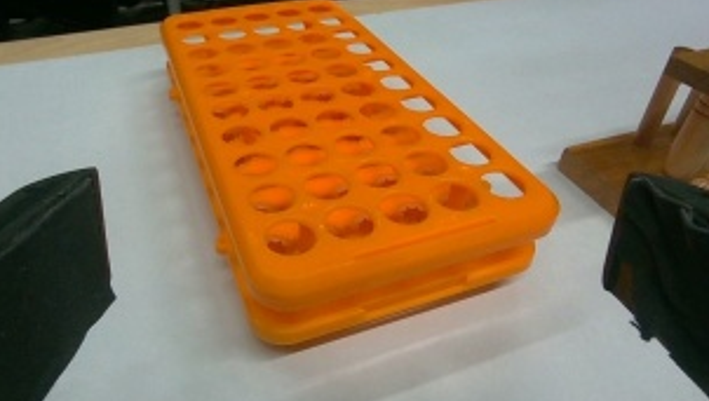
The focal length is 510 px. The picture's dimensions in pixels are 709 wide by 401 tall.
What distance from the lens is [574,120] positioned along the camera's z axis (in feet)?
1.139

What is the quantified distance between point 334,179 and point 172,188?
0.347 feet

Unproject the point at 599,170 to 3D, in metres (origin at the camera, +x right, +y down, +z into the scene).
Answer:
(0.129, -0.017, 0.281)

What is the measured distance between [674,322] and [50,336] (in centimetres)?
9.0

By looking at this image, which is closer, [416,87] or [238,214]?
[238,214]

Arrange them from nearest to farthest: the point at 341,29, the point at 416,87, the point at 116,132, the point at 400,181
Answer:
the point at 400,181 → the point at 416,87 → the point at 116,132 → the point at 341,29

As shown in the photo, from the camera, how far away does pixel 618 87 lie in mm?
388

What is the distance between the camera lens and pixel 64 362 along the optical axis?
7.4 cm

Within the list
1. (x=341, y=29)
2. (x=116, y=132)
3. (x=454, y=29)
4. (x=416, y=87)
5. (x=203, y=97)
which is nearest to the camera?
(x=203, y=97)

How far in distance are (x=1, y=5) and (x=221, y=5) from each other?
2.625ft

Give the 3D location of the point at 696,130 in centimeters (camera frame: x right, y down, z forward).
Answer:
(15.1, -3.2, 23.9)

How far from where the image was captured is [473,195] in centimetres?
20.6

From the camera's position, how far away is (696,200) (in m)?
0.078

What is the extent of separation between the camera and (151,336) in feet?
0.654

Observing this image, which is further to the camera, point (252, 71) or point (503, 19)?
point (503, 19)

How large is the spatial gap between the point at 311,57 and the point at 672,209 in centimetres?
23.6

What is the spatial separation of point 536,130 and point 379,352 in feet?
0.654

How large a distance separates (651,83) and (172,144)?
34.9 centimetres

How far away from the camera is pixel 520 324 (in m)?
0.219

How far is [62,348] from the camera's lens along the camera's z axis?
0.239ft

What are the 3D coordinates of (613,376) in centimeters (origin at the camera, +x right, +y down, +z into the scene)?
(9.7, 6.6, 20.6)

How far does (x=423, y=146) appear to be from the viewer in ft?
0.749
